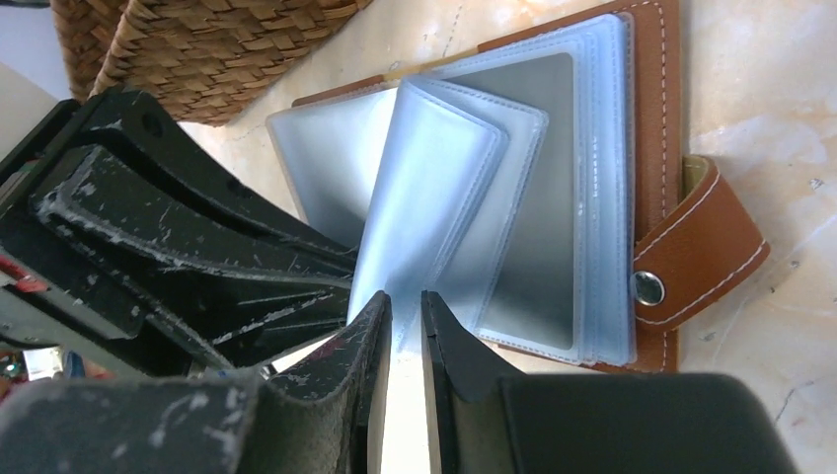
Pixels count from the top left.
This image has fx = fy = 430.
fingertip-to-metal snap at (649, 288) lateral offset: 6 cm right
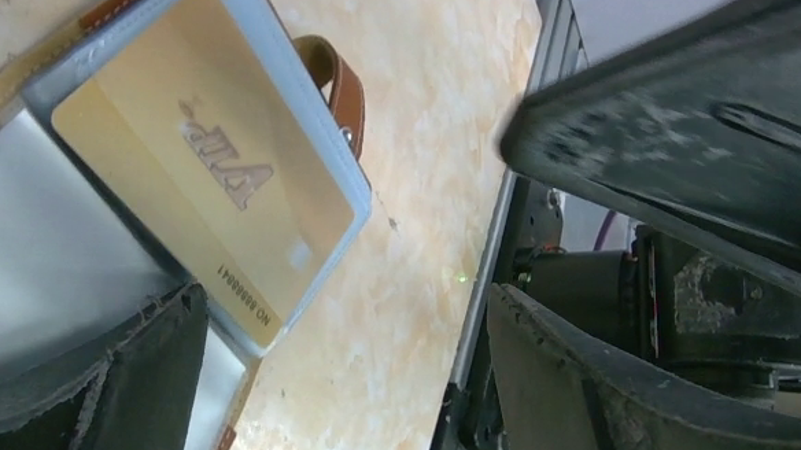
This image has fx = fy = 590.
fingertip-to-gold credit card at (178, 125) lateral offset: 4 cm left
